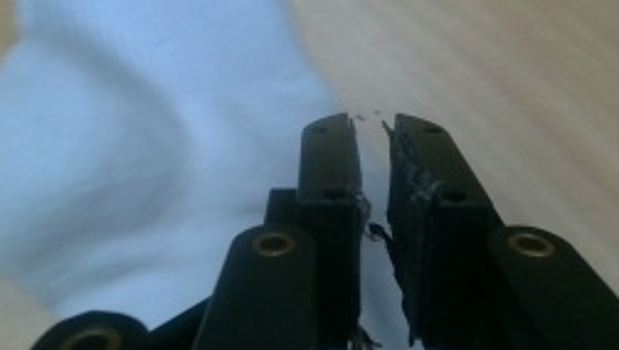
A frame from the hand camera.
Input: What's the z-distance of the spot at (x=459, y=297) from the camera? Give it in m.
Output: Approx. 0.077 metres
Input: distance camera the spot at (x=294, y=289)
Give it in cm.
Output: Approx. 6.4 centimetres
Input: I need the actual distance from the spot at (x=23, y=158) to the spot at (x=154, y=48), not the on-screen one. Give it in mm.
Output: Approx. 49 millimetres
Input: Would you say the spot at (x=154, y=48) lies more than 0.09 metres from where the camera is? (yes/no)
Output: Yes
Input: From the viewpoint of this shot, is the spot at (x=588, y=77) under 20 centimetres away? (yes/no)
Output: Yes
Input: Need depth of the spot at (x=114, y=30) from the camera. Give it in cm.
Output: Approx. 14.1 centimetres
